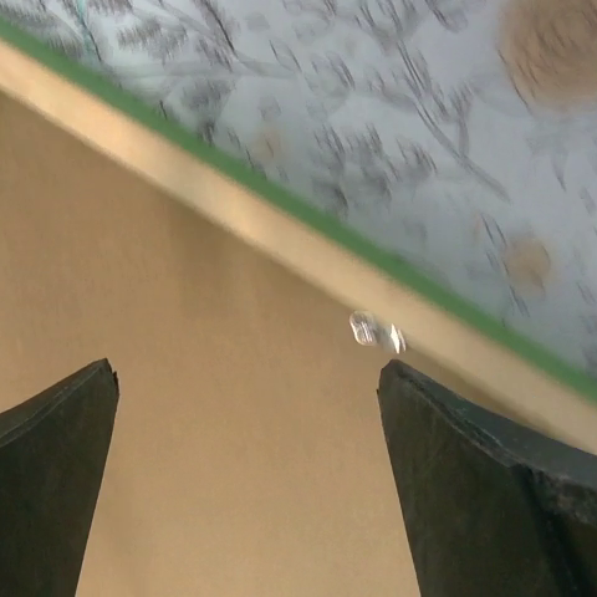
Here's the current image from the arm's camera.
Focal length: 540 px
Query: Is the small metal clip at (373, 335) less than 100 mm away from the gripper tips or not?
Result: Yes.
